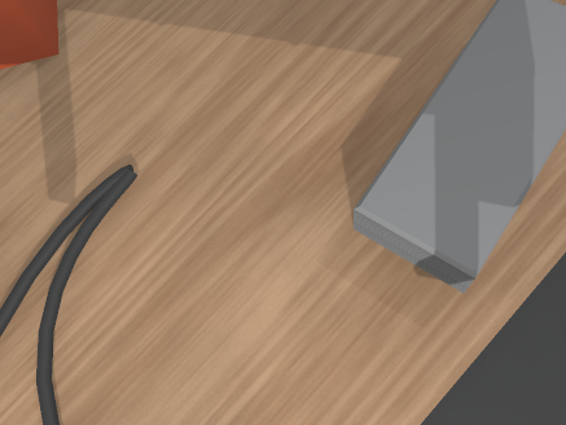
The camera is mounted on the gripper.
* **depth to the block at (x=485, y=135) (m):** 0.17
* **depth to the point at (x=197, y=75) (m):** 0.22
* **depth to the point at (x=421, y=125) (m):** 0.17
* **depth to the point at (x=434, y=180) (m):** 0.17
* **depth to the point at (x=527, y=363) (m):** 0.17
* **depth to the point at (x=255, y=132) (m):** 0.20
